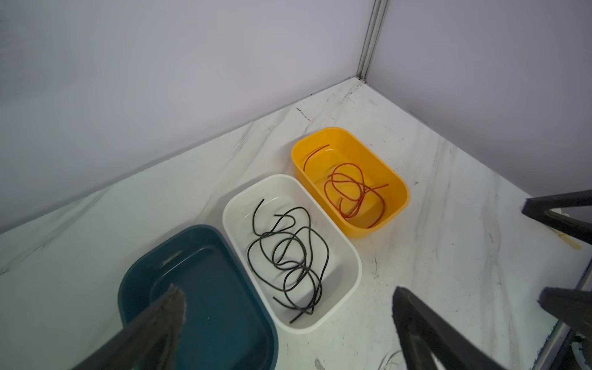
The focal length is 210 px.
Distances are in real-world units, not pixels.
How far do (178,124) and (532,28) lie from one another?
794 mm

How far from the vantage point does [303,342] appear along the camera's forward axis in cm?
32.8

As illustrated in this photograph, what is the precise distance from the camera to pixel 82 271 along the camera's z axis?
1.253 ft

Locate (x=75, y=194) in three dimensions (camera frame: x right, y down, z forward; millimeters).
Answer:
(-505, 28, 487)

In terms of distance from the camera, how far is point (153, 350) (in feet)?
0.24

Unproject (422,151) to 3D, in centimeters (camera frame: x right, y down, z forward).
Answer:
(35.3, -7.7, 55.7)

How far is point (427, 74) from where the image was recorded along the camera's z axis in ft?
2.03

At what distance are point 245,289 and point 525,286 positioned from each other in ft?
1.65

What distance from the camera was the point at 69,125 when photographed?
401mm

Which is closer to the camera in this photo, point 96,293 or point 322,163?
point 96,293

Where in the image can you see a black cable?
(288, 256)

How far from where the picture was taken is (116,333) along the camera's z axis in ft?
1.09

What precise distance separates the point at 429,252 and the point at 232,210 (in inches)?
15.48

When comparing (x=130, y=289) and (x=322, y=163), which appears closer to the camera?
(x=130, y=289)

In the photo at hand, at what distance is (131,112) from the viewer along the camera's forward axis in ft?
1.47

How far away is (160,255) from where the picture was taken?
35.2 centimetres

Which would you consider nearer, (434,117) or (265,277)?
(265,277)

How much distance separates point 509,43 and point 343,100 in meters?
0.38
